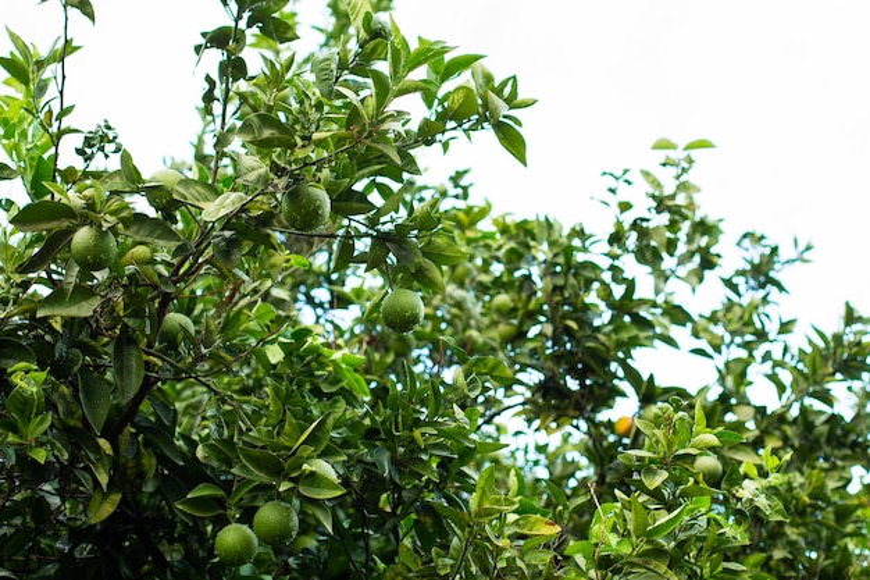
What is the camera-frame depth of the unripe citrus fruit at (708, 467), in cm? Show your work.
Opposite edges: (693, 468), (723, 468)
True size parallel to the image plane ~ 6.8 cm
Apparent size = 723 - 693 = 30 px
Focal length ~ 1040 px
Distance = focal length * true size / apparent size = 1040 * 6.8 / 30 = 235.7 cm
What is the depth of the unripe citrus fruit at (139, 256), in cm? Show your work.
Opposite edges: (120, 259), (153, 259)
True size parallel to the image plane ~ 6.4 cm
Apparent size = 153 - 120 = 33 px
Distance = focal length * true size / apparent size = 1040 * 6.4 / 33 = 201.7 cm
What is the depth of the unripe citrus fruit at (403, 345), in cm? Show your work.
Opposite edges: (388, 345), (415, 345)
True size parallel to the image plane ~ 9.8 cm
Apparent size = 415 - 388 = 27 px
Distance = focal length * true size / apparent size = 1040 * 9.8 / 27 = 377.5 cm
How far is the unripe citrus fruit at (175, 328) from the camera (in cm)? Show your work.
Opposite edges: (159, 330), (195, 330)
True size parallel to the image plane ~ 7.6 cm
Apparent size = 195 - 159 = 36 px
Distance = focal length * true size / apparent size = 1040 * 7.6 / 36 = 219.6 cm
